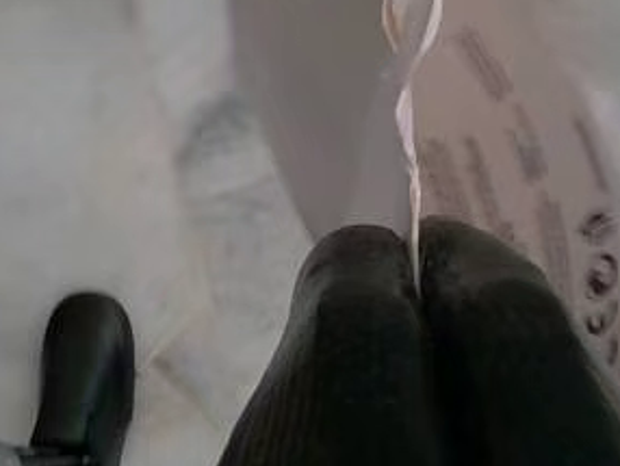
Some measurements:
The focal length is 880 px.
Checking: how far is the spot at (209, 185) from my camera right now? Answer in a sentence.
The camera is 26.6 inches from the spot at (209, 185).

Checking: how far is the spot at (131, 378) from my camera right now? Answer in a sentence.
The camera is 25.9 inches from the spot at (131, 378).

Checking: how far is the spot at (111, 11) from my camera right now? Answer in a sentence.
The camera is 27.8 inches from the spot at (111, 11).

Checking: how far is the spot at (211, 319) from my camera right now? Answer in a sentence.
The camera is 26.1 inches from the spot at (211, 319).

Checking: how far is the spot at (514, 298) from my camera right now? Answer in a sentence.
The camera is 2.9 inches from the spot at (514, 298).

